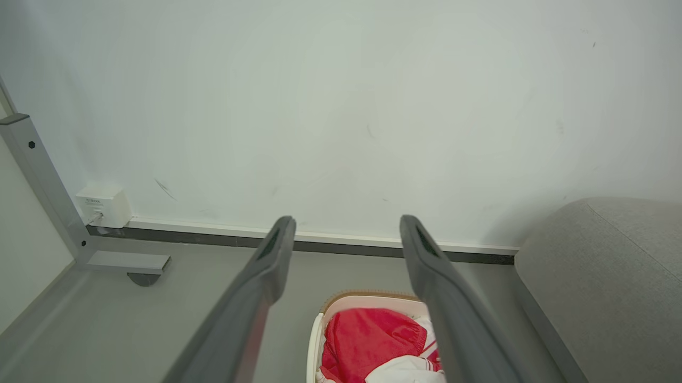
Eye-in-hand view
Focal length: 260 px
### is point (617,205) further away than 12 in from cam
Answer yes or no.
Yes

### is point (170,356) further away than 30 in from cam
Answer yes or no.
No

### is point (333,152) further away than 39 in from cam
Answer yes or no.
No

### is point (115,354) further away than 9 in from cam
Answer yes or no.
Yes

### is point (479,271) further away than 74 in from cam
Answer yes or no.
No

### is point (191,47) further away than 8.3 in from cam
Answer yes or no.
Yes

